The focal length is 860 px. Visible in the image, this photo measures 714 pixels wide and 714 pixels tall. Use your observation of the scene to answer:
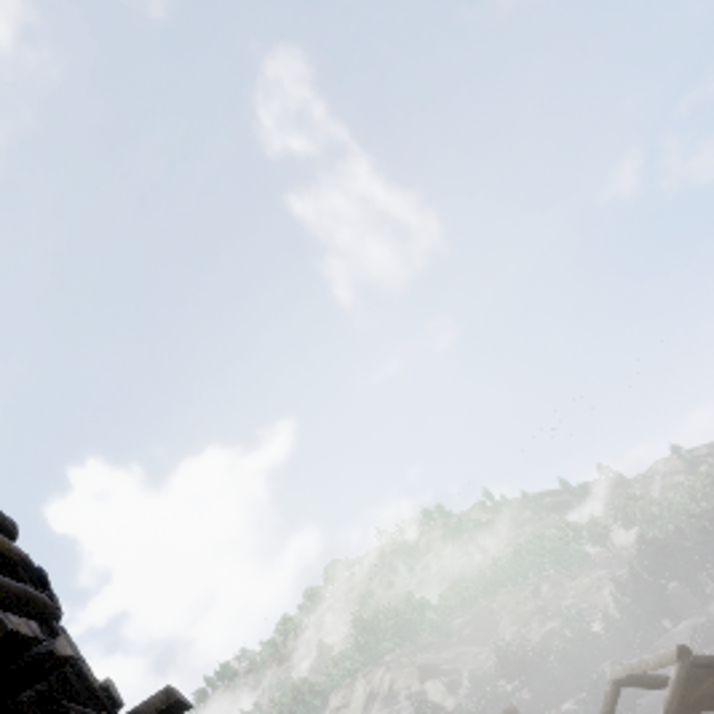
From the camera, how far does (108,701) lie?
5.27m

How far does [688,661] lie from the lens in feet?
69.1

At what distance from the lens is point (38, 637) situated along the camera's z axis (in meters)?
3.01

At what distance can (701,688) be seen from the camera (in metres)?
21.0
